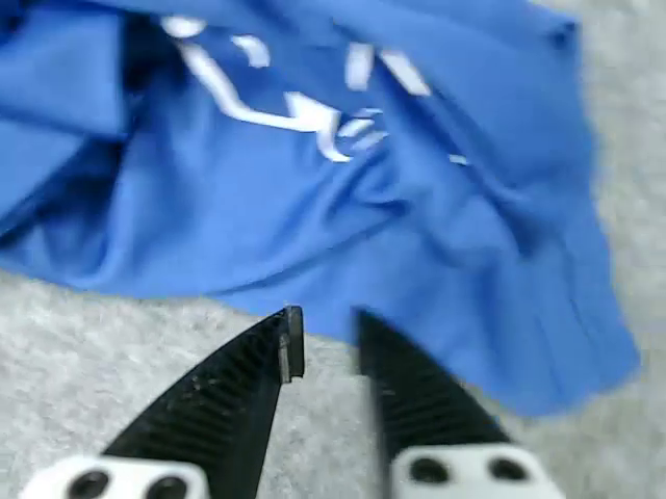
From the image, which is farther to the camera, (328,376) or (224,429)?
(328,376)

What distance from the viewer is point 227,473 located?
0.252ft

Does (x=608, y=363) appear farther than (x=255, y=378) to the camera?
Yes

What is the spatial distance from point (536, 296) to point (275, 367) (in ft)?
0.352

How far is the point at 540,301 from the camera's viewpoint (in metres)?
0.173

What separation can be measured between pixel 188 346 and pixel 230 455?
0.100 metres

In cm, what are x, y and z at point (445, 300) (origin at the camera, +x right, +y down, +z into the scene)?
(4.5, 2.1, 17.2)

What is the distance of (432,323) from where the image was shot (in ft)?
0.567

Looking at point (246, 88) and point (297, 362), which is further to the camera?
point (246, 88)

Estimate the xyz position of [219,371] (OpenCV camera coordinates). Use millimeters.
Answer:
(-22, 28, 103)

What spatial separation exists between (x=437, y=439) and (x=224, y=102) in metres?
0.121

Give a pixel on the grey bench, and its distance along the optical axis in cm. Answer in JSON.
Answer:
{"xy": [94, 352], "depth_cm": 17.4}

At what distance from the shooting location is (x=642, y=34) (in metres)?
0.164

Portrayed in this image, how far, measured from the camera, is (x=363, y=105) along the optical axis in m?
0.152

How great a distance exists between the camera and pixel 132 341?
174 mm

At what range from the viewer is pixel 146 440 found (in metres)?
0.082

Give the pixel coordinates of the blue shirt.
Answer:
(415,207)

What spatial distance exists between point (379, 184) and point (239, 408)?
94 mm

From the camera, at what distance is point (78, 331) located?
0.568 ft
